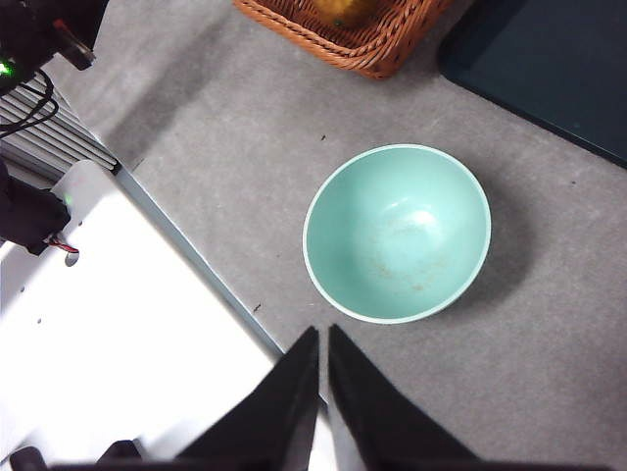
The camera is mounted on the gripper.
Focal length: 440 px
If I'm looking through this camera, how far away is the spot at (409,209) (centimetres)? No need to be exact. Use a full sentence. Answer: The camera is separated from the spot at (409,209) by 33 centimetres.
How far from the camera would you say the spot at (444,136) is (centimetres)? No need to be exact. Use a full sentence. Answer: From the lens, the spot at (444,136) is about 35 centimetres away.
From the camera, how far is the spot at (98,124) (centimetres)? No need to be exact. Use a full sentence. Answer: Measured from the camera, the spot at (98,124) is 51 centimetres away.
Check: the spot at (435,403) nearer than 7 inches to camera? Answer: No
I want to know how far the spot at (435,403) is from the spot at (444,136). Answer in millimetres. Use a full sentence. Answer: The segment joining the spot at (435,403) and the spot at (444,136) has a length of 196 millimetres.
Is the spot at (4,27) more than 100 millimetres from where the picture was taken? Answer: Yes
